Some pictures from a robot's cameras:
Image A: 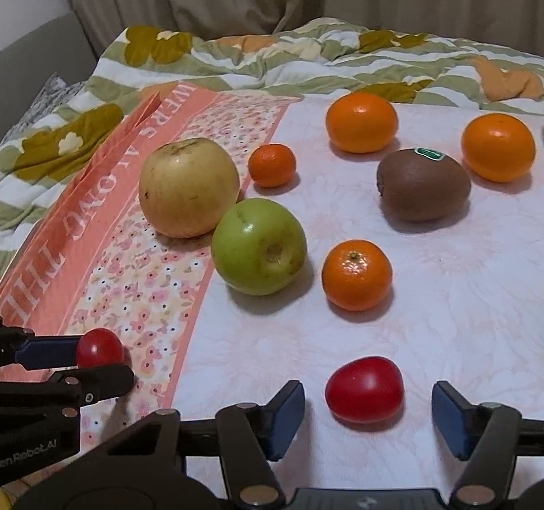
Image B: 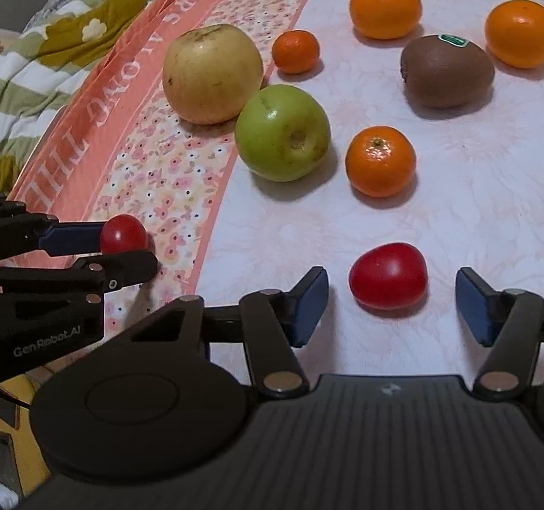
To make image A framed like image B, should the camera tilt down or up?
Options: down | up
down
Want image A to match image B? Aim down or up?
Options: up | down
down
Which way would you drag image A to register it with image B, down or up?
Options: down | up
up
